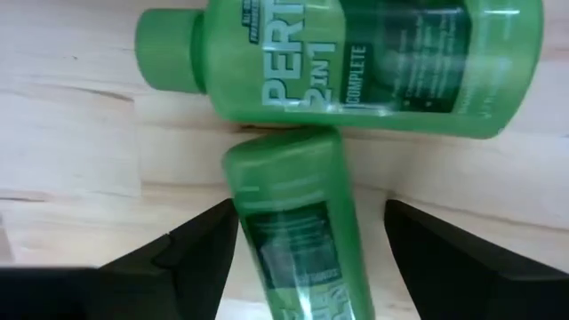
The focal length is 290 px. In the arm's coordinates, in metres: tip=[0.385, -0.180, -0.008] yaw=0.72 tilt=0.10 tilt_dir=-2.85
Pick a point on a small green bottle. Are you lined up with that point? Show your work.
Small green bottle: pixel (300, 233)
Spot straight below the gripper: (313, 210)
Error right in the image: about -0.004 m
Error up in the image: about 0.003 m
Image right, in the arm's axes = (cos(yaw), sin(yaw)) = (cos(0.72), sin(0.72)) = (0.752, 0.659)
Image up, in the arm's axes = (-sin(yaw), cos(yaw)) = (-0.659, 0.752)
Move = error right * image right + error up * image up = -0.004 * (0.752, 0.659) + 0.003 * (-0.659, 0.752) = (-0.005, 0.000) m
New position = tip + move = (0.385, -0.180) + (-0.005, 0.000) = (0.380, -0.180) m
Length of the move = sqrt((-0.005)^2 + 0.000^2) = 0.005 m
Lined up (within 0.02 m)? 0.005 < 0.02, so yes
